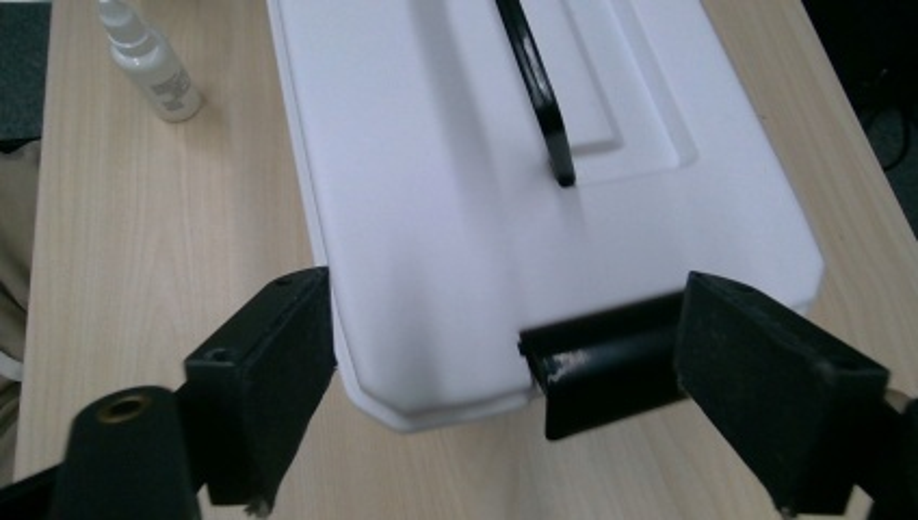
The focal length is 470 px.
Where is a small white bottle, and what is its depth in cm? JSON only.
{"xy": [143, 57], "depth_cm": 26.2}
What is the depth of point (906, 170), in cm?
131.3
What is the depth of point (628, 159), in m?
0.18
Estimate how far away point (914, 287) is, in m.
0.35
